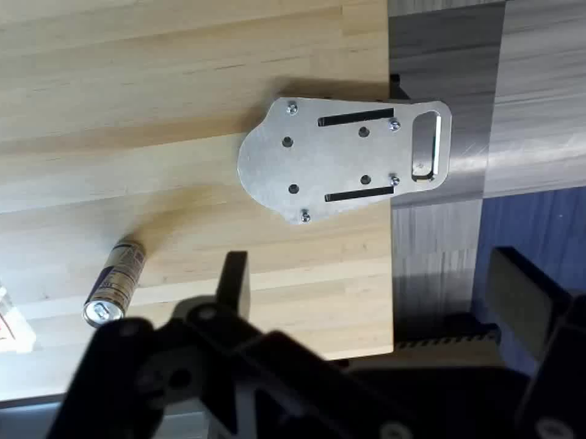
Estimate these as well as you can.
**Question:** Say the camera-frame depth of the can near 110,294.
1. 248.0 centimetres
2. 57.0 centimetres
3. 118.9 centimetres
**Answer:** 2. 57.0 centimetres

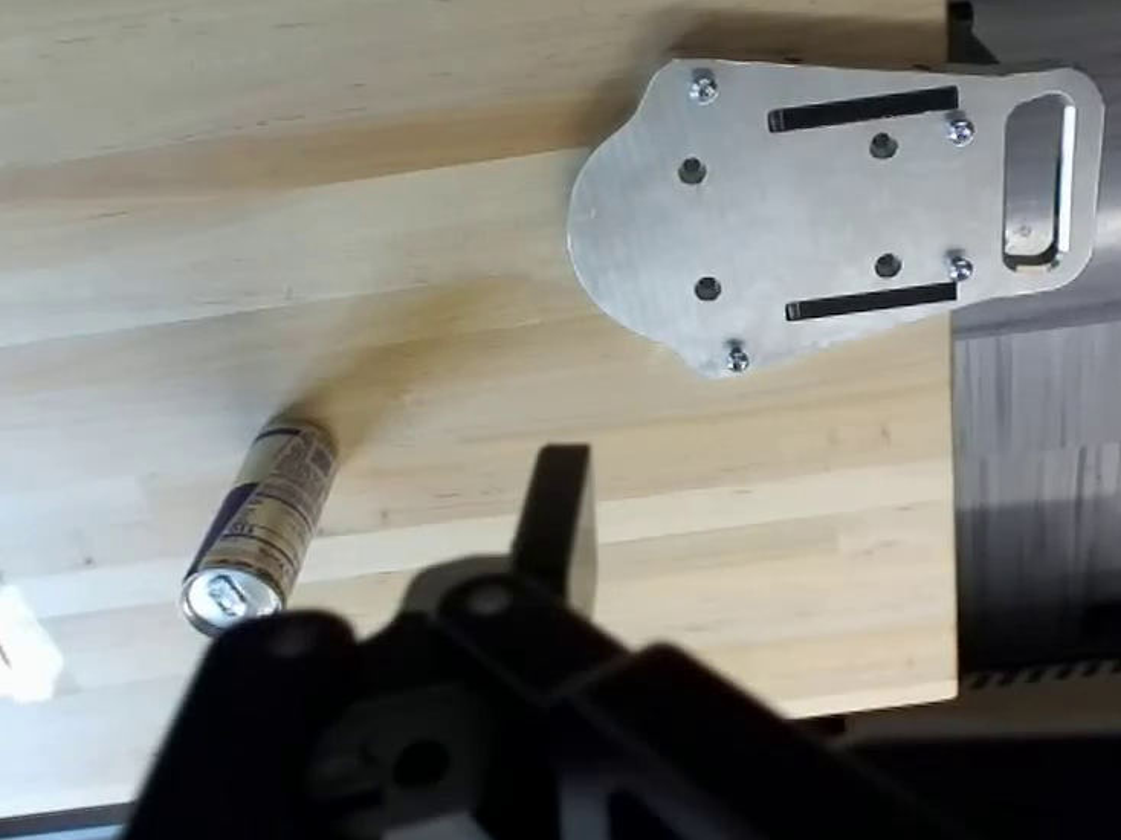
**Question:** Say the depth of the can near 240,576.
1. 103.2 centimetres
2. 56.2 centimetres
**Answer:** 2. 56.2 centimetres

